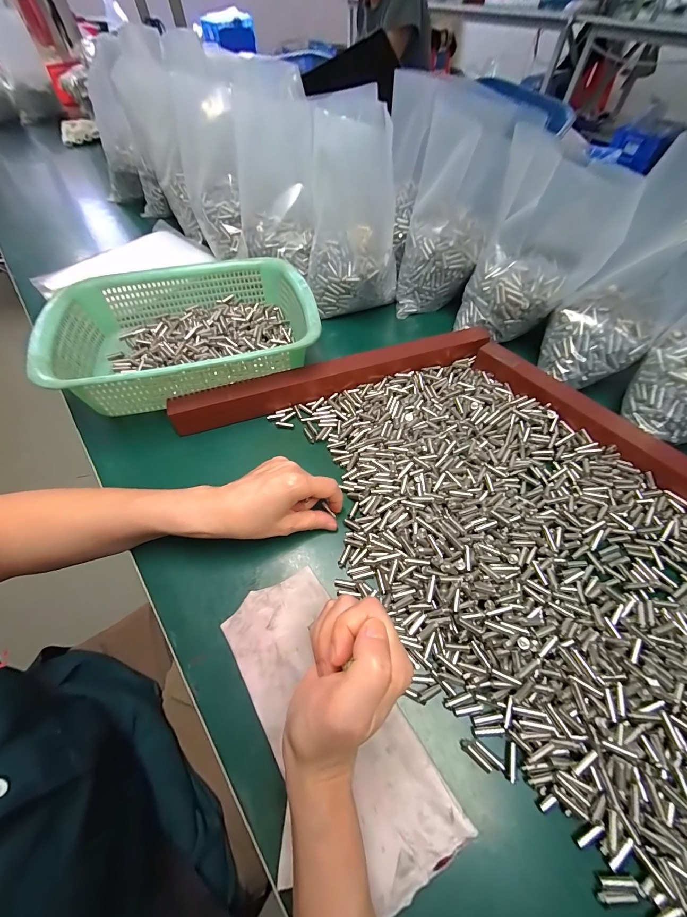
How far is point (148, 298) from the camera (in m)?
0.370
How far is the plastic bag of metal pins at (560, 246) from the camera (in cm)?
39.9
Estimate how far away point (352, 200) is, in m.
0.398
